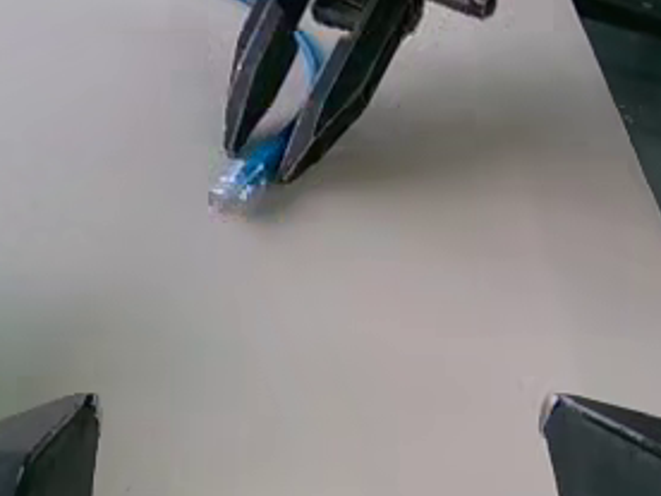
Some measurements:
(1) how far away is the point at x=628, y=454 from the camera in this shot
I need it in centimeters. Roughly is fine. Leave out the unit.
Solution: 9
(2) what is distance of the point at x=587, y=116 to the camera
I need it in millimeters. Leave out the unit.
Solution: 405
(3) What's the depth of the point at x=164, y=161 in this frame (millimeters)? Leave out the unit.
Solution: 337
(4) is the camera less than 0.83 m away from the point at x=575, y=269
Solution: yes
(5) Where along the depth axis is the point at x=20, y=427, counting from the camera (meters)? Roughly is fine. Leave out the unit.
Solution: 0.08
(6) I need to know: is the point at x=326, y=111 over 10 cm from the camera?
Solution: yes
